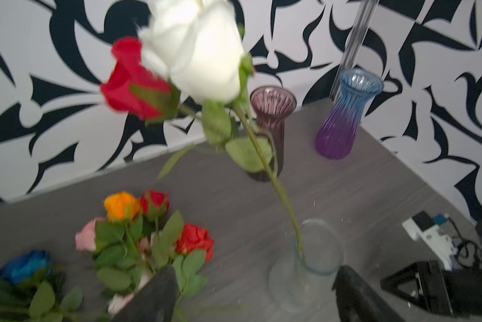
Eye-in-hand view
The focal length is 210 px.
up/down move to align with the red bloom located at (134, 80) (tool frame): up: 6 cm
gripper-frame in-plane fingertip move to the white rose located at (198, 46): left: 2 cm / up: 9 cm
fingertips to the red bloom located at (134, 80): 15 cm
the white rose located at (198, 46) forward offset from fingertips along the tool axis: 5 cm
